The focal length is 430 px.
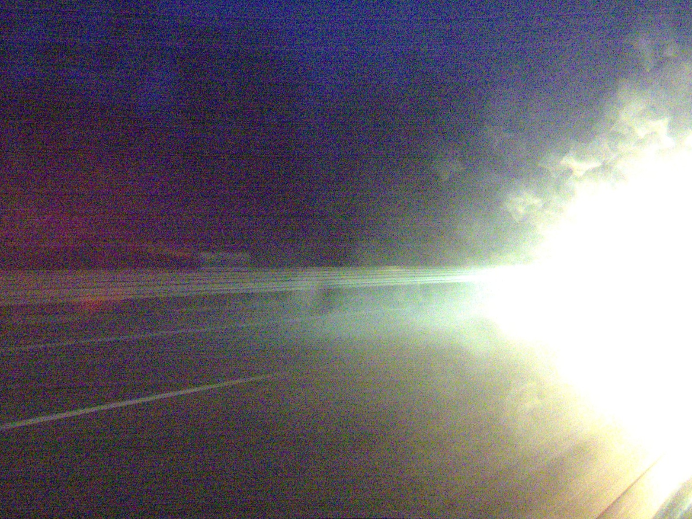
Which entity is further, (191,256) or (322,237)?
(322,237)

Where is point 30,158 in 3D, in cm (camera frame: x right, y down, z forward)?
(-1384, -429, 1932)

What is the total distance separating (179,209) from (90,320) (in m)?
22.3

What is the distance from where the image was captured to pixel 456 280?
19179mm

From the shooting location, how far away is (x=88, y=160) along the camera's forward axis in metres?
20.2

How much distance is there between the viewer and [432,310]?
1173 centimetres

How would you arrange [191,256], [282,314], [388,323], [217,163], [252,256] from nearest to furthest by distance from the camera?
1. [388,323]
2. [282,314]
3. [191,256]
4. [252,256]
5. [217,163]

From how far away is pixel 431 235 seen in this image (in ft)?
97.0

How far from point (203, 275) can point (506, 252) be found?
24.0 meters

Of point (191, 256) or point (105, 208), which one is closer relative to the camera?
point (191, 256)

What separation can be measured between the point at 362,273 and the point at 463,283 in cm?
665

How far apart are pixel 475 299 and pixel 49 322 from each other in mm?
12180

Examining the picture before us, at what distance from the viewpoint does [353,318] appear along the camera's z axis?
10.2 metres

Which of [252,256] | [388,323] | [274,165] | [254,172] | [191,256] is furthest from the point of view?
[254,172]

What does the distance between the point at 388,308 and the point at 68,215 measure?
16.3 meters

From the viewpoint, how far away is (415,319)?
391 inches

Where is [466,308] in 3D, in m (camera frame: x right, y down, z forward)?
(3.42, 1.33, 12.06)

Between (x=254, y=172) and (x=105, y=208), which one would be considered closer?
(x=105, y=208)

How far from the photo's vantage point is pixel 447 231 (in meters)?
29.2

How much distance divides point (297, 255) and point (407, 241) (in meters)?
8.44

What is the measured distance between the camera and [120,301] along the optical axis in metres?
11.0

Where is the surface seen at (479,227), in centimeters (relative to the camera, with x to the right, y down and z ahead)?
(1139, -259, 3600)

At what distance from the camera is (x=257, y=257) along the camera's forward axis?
20378 millimetres
